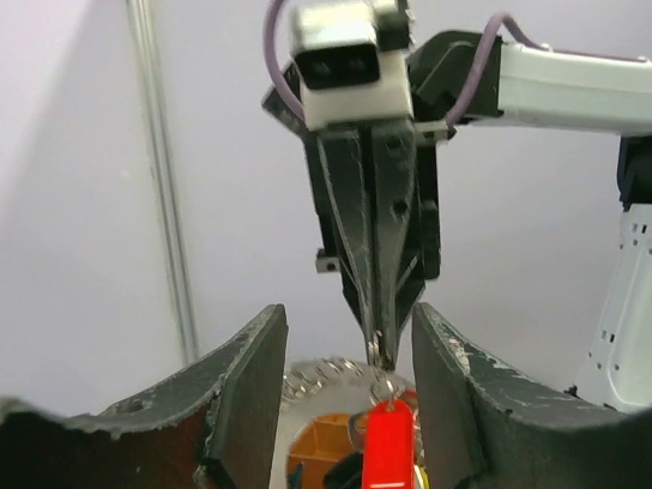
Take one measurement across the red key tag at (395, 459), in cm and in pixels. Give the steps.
Actual size ≈ 2.1 cm
Opposite edges: (363, 459), (414, 459)
Size in the image = 414 - 363 = 51 px
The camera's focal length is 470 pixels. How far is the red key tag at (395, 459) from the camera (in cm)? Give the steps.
Depth = focal length · actual size / size in the image = 470 · 2.1 / 51 = 19.4 cm
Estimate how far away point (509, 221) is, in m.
0.738
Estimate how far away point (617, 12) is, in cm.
64.4
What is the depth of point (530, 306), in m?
0.751
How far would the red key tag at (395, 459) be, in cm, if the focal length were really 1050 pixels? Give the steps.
Depth = focal length · actual size / size in the image = 1050 · 2.1 / 51 = 43.2 cm
